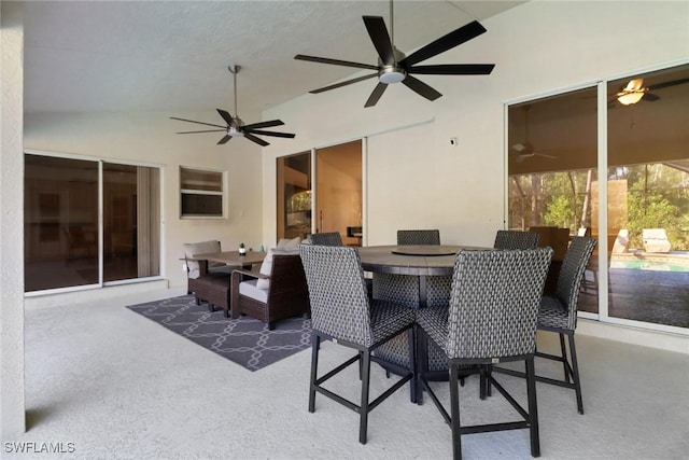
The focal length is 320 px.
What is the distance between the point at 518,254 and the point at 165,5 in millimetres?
3398

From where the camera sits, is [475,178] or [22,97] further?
[475,178]

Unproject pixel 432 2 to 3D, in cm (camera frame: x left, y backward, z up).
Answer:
(-96, -354, 249)

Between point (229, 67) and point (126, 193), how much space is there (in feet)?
9.28

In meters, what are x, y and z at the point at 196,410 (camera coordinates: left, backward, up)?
(0.90, -1.95, -1.09)

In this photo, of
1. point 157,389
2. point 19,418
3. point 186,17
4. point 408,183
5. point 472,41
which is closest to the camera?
point 19,418

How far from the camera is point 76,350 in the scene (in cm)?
285

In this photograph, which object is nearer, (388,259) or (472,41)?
(388,259)

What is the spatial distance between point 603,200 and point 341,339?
10.7 feet

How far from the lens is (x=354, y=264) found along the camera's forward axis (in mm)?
1657

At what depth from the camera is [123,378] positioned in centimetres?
235

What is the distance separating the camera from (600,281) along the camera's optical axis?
11.0 feet

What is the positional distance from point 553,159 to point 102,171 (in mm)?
6422

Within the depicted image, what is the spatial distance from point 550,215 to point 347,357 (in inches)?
113

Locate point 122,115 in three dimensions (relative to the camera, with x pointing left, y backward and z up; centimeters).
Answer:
(356, -516, 183)

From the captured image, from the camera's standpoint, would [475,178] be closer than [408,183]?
Yes

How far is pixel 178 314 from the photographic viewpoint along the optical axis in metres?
4.04

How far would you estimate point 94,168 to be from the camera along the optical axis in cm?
503

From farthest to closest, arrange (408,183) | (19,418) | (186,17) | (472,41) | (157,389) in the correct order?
(408,183) > (472,41) > (186,17) > (157,389) > (19,418)

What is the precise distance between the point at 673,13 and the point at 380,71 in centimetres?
274

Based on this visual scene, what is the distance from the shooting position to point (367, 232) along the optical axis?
5477 millimetres

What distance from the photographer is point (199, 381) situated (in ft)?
7.58

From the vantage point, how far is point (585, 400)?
6.73ft
